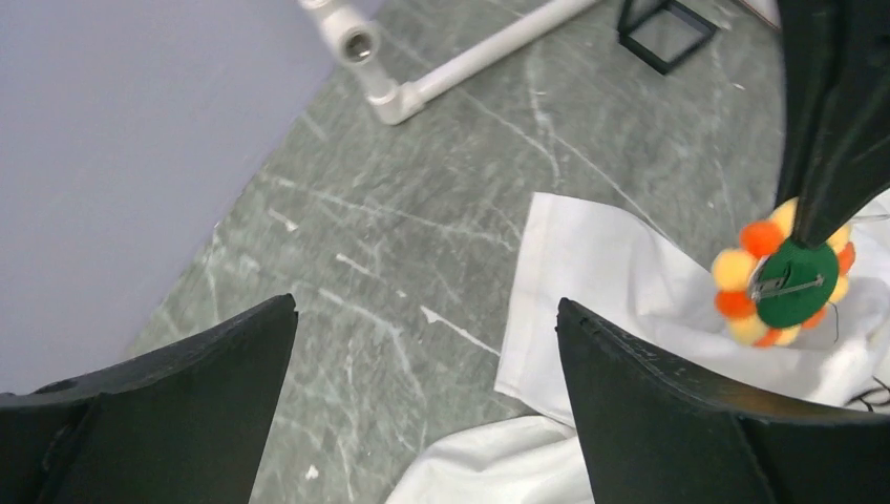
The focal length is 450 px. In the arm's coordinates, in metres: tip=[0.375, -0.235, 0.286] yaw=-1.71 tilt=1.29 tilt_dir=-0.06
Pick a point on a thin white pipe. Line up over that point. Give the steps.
Thin white pipe: at (477, 58)
Where the gripper would land: (517, 389)
Offset right in the image ≈ -0.023 m
Offset up in the image ≈ 0.342 m
Image right, in the arm's axes = (cos(yaw), sin(yaw)) = (cos(-1.71), sin(-1.71)) = (-0.139, -0.990)
Image up, in the arm's axes = (-sin(yaw), cos(yaw)) = (0.990, -0.139)
Move = offset right · image right + offset up · image up = -0.023 · (-0.139, -0.990) + 0.342 · (0.990, -0.139) = (0.342, -0.025) m
Target = tip + move = (0.375, -0.235) + (0.342, -0.025) = (0.717, -0.260) m
Distance to move = √(0.342² + (-0.025)²) = 0.343 m
Lined up already (within 0.02 m)? 0.343 ≥ 0.02, so no
